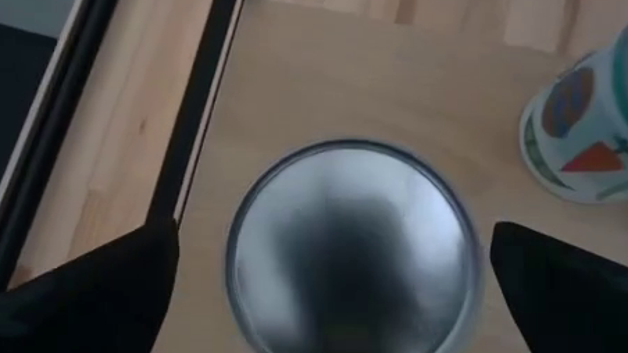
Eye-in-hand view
[request] From the camera, how far is point column 153, row 32?
[reply] about 39.1 cm
[request] For my depth test, please say which of the printed label located at column 595, row 160 and the shelf located at column 316, row 72 is the farther object.
[reply] the shelf
[request] How far do you reckon the shelf located at column 316, row 72 is from point column 153, row 32?
[reply] about 22.9 cm
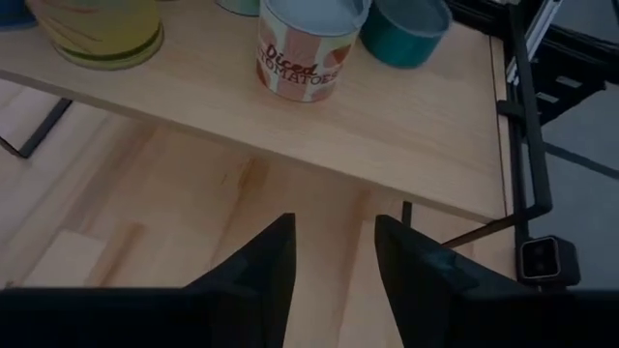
[request] From the camera, how far is point column 54, row 216?
[reply] about 28.6 cm
[request] For my depth test, please say which of point column 194, row 68 and the tomato label located at column 305, row 48 is the farther object.
[reply] point column 194, row 68
[request] How far do you reckon the tomato label located at column 305, row 48 is from point column 377, row 274?
[reply] about 24.0 cm
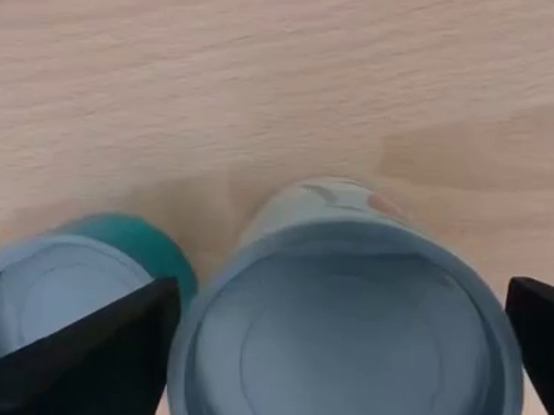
[request] From the camera, how far is point column 352, row 341?
[reply] about 9.2 cm
[request] For my depth test, please say which of point column 132, row 392 and the shorter teal can located at column 58, row 306 is the farther object.
[reply] the shorter teal can located at column 58, row 306
[request] How far do you reckon the shorter teal can located at column 58, row 306 is from point column 132, row 392?
[reply] about 7.4 cm
